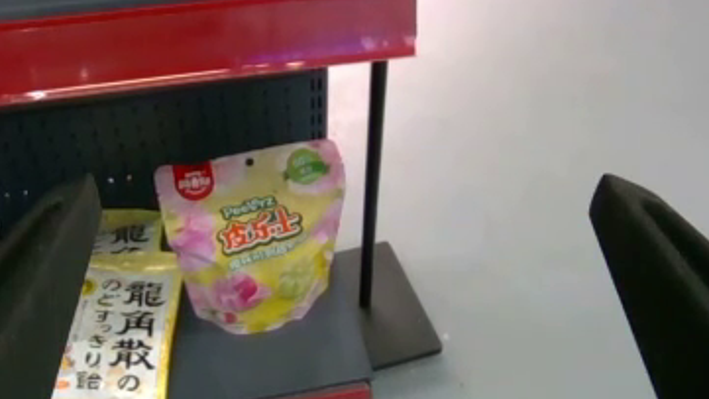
In this image, point 450,185 is behind point 250,183 by roughly 109 cm.
From where the picture was taken, point 568,175 is about 174 cm away.
The range from the camera to point 525,295 is 144 cm.
The actual distance between point 615,63 and point 568,175 is close to 59 cm.
The range offset of point 411,289 beyond point 330,185 is 76 cm.
Point 615,63 sits 213 cm from the camera.
distance from point 525,295 to point 250,183 is roughly 99 cm
